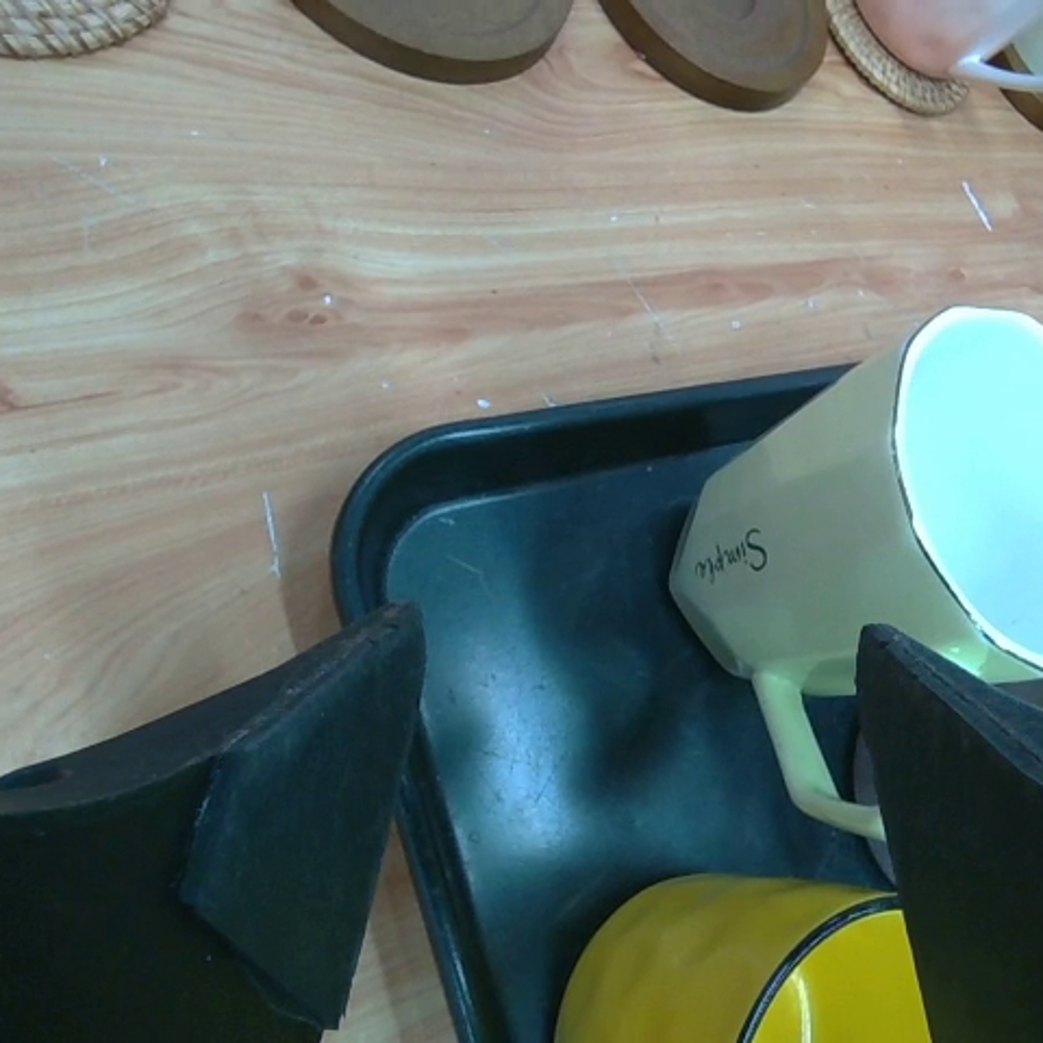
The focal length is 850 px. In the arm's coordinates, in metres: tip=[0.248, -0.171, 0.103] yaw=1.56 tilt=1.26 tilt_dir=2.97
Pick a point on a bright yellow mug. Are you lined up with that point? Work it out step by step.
Bright yellow mug: pixel (737, 965)
Spot straight below the gripper: (483, 700)
Gap right in the picture ≈ 0.036 m
Gap up in the picture ≈ -0.058 m
Picture right, in the arm's axes = (cos(yaw), sin(yaw)) = (cos(1.56), sin(1.56)) = (0.011, 1.000)
Picture up, in the arm's axes = (-sin(yaw), cos(yaw)) = (-1.000, 0.011)
Move = gap right × picture right + gap up × picture up = 0.036 × (0.011, 1.000) + (-0.058) × (-1.000, 0.011) = (0.058, 0.035) m
Target = tip + move = (0.248, -0.171) + (0.058, 0.035) = (0.306, -0.136) m
Distance to move = √(0.058² + 0.035²) = 0.068 m
Lined up (within 0.02 m)? 0.068 ≥ 0.02, so no
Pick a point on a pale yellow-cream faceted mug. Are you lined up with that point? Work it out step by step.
Pale yellow-cream faceted mug: pixel (846, 546)
Spot straight below the gripper: (483, 700)
Gap right in the picture ≈ 0.049 m
Gap up in the picture ≈ 0.026 m
Picture right, in the arm's axes = (cos(yaw), sin(yaw)) = (cos(1.56), sin(1.56)) = (0.011, 1.000)
Picture up, in the arm's axes = (-sin(yaw), cos(yaw)) = (-1.000, 0.011)
Move = gap right × picture right + gap up × picture up = 0.049 × (0.011, 1.000) + 0.026 × (-1.000, 0.011) = (-0.025, 0.049) m
Target = tip + move = (0.248, -0.171) + (-0.025, 0.049) = (0.223, -0.122) m
Distance to move = √((-0.025)² + 0.049²) = 0.055 m
Lined up (within 0.02 m)? 0.055 ≥ 0.02, so no
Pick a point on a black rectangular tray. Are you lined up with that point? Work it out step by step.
Black rectangular tray: pixel (370, 524)
Spot straight below the gripper: (483, 700)
Gap right in the picture ≈ -0.037 m
Gap up in the picture ≈ 0.037 m
Picture right, in the arm's axes = (cos(yaw), sin(yaw)) = (cos(1.56), sin(1.56)) = (0.011, 1.000)
Picture up, in the arm's axes = (-sin(yaw), cos(yaw)) = (-1.000, 0.011)
Move = gap right × picture right + gap up × picture up = -0.037 × (0.011, 1.000) + 0.037 × (-1.000, 0.011) = (-0.037, -0.037) m
Target = tip + move = (0.248, -0.171) + (-0.037, -0.037) = (0.211, -0.208) m
Distance to move = √((-0.037)² + (-0.037)²) = 0.052 m
Lined up (within 0.02 m)? 0.052 ≥ 0.02, so no
